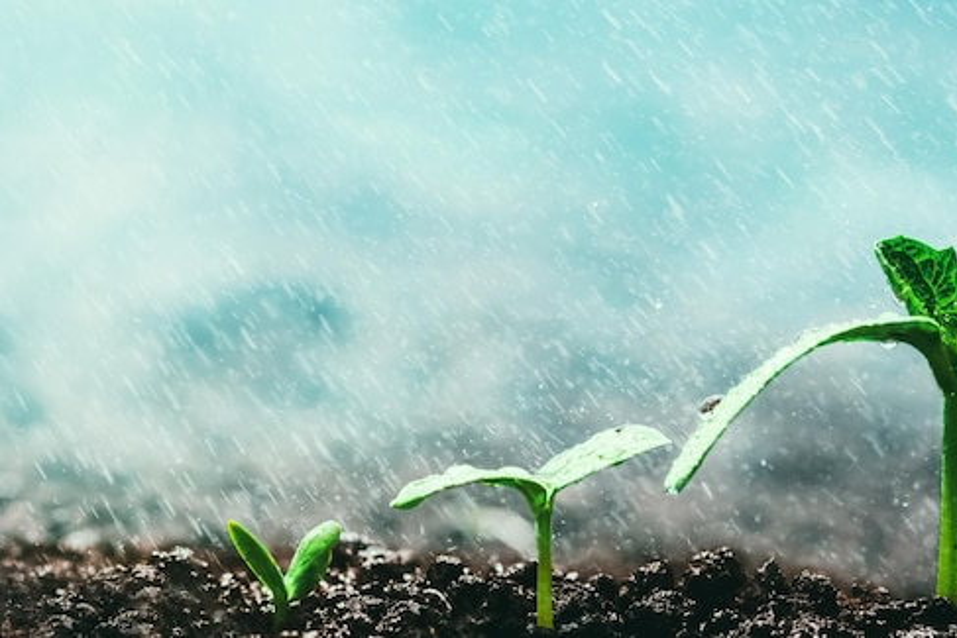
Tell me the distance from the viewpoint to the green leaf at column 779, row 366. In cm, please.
around 33.5 centimeters
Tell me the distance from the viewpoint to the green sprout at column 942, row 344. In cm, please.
around 36.2 centimeters
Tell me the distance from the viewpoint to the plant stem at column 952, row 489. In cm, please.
around 36.6 centimeters
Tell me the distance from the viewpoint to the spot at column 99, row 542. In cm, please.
around 42.5 centimeters
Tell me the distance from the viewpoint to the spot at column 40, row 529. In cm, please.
around 43.2 centimeters
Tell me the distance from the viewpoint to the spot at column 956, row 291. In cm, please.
around 36.5 centimeters
